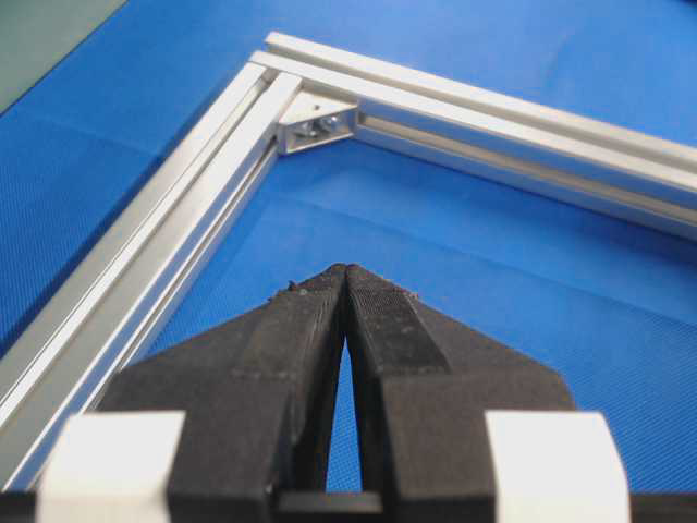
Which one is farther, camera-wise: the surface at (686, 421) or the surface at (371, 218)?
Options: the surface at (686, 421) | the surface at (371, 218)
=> the surface at (371, 218)
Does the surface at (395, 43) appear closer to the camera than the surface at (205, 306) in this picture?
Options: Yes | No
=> No
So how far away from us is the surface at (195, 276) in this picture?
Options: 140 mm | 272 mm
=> 272 mm
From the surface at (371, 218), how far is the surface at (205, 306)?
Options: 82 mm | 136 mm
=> 82 mm
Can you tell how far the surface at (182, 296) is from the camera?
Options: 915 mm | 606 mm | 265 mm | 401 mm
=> 265 mm
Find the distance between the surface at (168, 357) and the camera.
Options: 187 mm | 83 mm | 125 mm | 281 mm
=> 83 mm
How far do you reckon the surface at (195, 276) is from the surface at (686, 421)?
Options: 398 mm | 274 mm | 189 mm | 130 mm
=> 189 mm
